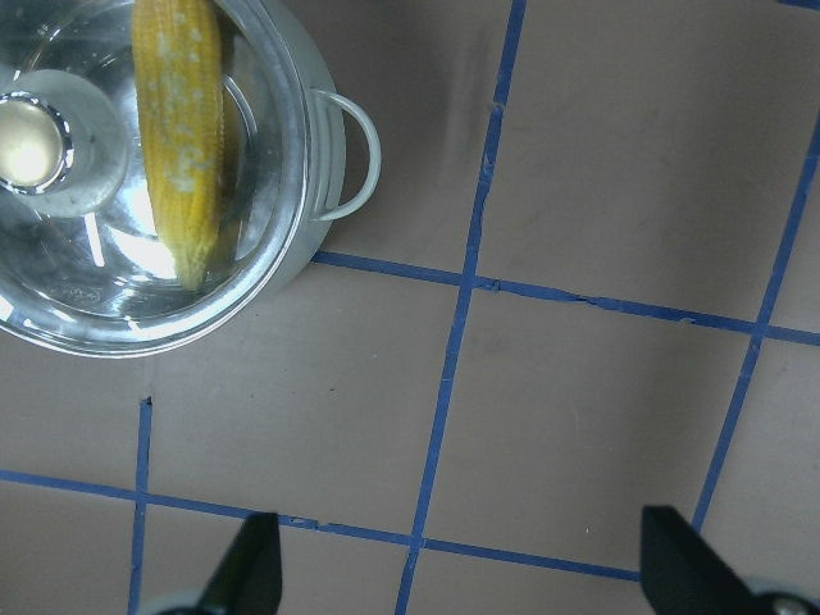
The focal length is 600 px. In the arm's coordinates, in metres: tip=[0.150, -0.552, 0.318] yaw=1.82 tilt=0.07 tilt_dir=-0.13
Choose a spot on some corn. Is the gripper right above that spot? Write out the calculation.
Corn: at (177, 63)
Where the gripper would land: (438, 310)
Offset right in the picture ≈ -0.151 m
Offset up in the picture ≈ 0.169 m
Picture right, in the arm's axes = (cos(yaw), sin(yaw)) = (cos(1.82), sin(1.82)) = (-0.247, 0.969)
Picture up, in the arm's axes = (-sin(yaw), cos(yaw)) = (-0.969, -0.247)
Move = offset right · picture right + offset up · picture up = -0.151 · (-0.247, 0.969) + 0.169 · (-0.969, -0.247) = (-0.126, -0.188) m
Goal = tip + move = (0.150, -0.552) + (-0.126, -0.188) = (0.024, -0.740) m
Distance to move = √((-0.126)² + (-0.188)²) = 0.226 m
Lined up (within 0.02 m)? 0.226 ≥ 0.02, so no
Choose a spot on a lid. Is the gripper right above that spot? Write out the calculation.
Lid: at (90, 285)
Where the gripper would land: (438, 310)
Offset right in the picture ≈ -0.218 m
Offset up in the picture ≈ 0.040 m
Picture right, in the arm's axes = (cos(yaw), sin(yaw)) = (cos(1.82), sin(1.82)) = (-0.247, 0.969)
Picture up, in the arm's axes = (-sin(yaw), cos(yaw)) = (-0.969, -0.247)
Move = offset right · picture right + offset up · picture up = -0.218 · (-0.247, 0.969) + 0.040 · (-0.969, -0.247) = (0.015, -0.221) m
Goal = tip + move = (0.150, -0.552) + (0.015, -0.221) = (0.165, -0.773) m
Distance to move = √(0.015² + (-0.221)²) = 0.222 m
Lined up (within 0.02 m)? 0.222 ≥ 0.02, so no
